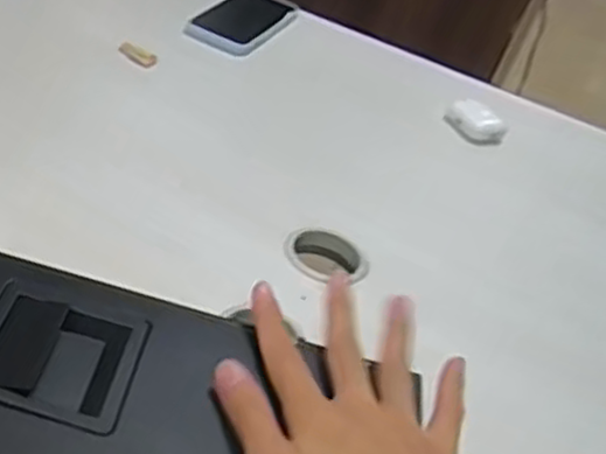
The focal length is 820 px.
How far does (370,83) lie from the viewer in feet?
3.098

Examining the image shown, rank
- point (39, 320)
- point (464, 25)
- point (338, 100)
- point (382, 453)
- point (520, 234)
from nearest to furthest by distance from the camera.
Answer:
point (382, 453), point (39, 320), point (520, 234), point (338, 100), point (464, 25)

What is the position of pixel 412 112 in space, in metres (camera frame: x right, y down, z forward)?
(0.113, -0.122, 0.918)

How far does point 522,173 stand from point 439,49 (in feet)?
3.496

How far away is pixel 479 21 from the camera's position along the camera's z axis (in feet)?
6.025

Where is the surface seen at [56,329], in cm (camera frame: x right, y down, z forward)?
(-13.1, 5.5, 41.9)

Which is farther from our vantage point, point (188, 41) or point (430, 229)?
point (188, 41)

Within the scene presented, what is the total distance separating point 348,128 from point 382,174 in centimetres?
6.9

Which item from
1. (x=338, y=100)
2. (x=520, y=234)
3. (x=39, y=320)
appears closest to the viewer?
(x=39, y=320)

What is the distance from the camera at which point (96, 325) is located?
42.8 cm

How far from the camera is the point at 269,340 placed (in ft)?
1.447

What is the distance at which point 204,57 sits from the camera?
90.9 cm

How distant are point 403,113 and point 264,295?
0.494 m

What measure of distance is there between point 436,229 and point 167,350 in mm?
441

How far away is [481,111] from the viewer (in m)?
0.942

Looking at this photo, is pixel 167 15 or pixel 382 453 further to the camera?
pixel 167 15

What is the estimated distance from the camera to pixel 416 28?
187.6 cm

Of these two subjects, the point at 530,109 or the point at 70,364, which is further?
the point at 530,109

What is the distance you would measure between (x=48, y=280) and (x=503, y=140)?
1.945ft

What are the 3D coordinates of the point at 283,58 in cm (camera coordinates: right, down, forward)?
(-2.5, -18.9, 94.1)

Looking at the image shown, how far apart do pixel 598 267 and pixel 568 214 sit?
71 mm

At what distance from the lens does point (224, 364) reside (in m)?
0.416

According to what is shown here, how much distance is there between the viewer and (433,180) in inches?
33.30
